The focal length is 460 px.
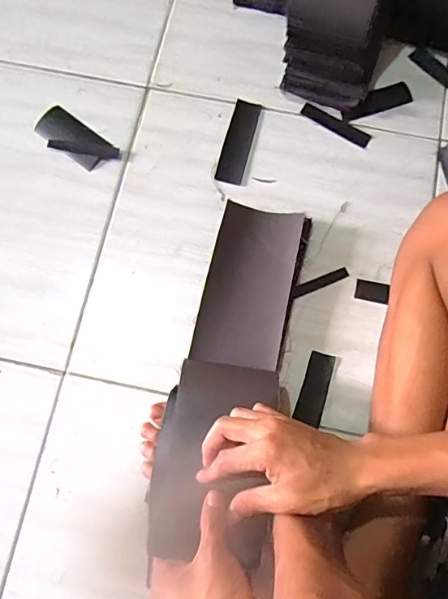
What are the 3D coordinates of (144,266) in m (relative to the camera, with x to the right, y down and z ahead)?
(-0.098, -0.041, 0.571)

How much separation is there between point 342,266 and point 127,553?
0.41m

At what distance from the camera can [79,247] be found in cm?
57.8

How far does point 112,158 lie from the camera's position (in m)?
0.61

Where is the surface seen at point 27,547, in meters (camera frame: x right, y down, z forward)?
(-0.211, 0.265, 0.480)

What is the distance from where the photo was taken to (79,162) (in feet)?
1.98

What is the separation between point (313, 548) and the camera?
0.32 meters

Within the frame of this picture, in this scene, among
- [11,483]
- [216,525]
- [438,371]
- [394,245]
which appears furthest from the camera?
[394,245]

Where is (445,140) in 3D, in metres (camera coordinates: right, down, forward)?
(0.289, -0.207, 0.618)

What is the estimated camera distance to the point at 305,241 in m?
0.58

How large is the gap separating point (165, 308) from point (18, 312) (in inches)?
7.04

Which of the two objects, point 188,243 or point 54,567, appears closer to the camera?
point 54,567

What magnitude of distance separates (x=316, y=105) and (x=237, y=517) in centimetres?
52.2

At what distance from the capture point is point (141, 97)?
0.63 meters

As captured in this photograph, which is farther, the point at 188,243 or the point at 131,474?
the point at 188,243

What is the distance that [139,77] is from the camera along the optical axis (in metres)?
0.64

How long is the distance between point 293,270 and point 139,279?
18.9cm

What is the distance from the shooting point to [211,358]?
54.0cm

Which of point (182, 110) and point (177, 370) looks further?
point (182, 110)

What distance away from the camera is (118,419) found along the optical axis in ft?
1.71

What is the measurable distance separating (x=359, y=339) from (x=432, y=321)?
0.348ft

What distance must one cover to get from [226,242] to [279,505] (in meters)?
0.32

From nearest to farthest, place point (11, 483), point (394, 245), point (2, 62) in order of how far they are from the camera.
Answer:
point (11, 483) < point (394, 245) < point (2, 62)
